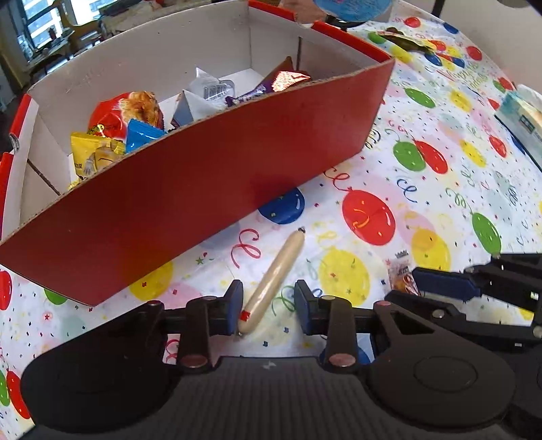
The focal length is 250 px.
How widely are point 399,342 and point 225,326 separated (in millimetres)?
68

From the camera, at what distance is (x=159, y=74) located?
239 millimetres

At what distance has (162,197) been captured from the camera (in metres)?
0.116

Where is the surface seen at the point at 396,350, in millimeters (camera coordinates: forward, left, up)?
(59, -36, -36)

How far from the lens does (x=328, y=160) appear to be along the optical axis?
202 millimetres

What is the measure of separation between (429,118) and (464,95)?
152 millimetres

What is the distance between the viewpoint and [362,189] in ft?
0.687

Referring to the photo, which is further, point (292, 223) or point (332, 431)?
point (292, 223)

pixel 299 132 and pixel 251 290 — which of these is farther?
pixel 251 290

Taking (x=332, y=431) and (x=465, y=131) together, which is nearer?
(x=332, y=431)

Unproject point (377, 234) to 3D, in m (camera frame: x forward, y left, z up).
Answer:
(0.189, -0.087, -0.007)

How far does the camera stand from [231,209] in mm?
172

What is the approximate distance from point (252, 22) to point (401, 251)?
30.1 cm

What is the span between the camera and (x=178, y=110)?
16.7 centimetres

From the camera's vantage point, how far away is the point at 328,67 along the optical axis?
0.640 feet

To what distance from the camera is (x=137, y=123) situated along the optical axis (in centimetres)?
16.3

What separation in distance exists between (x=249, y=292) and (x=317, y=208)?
0.085 meters
